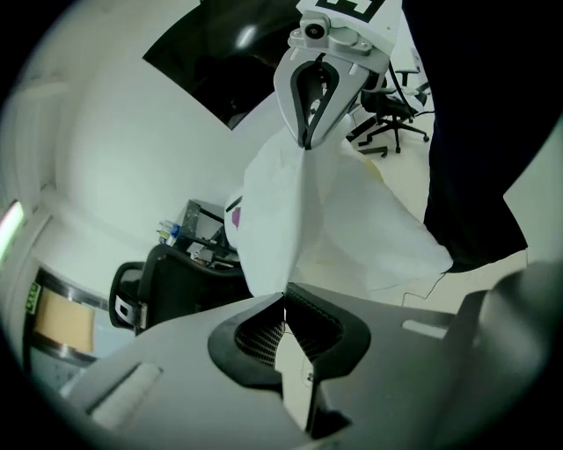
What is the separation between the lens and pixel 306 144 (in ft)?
0.399

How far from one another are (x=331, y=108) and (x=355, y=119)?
5.679ft

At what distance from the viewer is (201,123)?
85.0 centimetres

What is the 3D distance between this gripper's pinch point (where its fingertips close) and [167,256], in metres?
0.544

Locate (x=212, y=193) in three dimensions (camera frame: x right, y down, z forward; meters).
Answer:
(-0.777, -0.297, 1.337)

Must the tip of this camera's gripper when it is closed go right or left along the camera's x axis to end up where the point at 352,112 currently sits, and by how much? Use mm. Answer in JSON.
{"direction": "right", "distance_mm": 466}

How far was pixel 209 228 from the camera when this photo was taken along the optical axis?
163.2 cm

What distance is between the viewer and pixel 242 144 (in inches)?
43.30

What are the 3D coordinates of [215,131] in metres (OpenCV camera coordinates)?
(-0.585, -0.767, 0.936)

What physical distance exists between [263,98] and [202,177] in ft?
3.090

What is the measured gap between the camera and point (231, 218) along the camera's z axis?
4.022 ft

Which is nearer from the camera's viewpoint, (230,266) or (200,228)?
(230,266)

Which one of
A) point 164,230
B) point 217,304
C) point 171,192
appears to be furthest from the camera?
point 164,230

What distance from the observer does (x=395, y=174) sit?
0.934 m

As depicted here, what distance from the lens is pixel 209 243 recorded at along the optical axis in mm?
1189

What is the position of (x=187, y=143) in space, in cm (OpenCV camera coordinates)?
(-83.4, -67.5, 91.4)

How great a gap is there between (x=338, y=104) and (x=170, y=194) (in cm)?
165.0

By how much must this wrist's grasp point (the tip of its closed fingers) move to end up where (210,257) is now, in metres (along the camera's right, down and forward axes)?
(-0.502, 0.193, 0.710)

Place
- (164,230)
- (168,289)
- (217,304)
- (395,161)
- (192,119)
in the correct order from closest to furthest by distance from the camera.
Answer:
(168,289), (217,304), (192,119), (395,161), (164,230)

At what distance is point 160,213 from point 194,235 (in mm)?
702

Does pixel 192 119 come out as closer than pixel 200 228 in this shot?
Yes

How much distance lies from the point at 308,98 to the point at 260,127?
46.92 inches

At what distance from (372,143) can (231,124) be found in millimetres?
1418

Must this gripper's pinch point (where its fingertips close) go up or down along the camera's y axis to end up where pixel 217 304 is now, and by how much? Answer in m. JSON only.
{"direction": "down", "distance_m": 0.361}

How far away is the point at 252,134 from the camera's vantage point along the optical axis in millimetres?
1066

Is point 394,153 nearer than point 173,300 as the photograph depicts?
No

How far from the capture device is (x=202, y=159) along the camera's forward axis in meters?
1.061
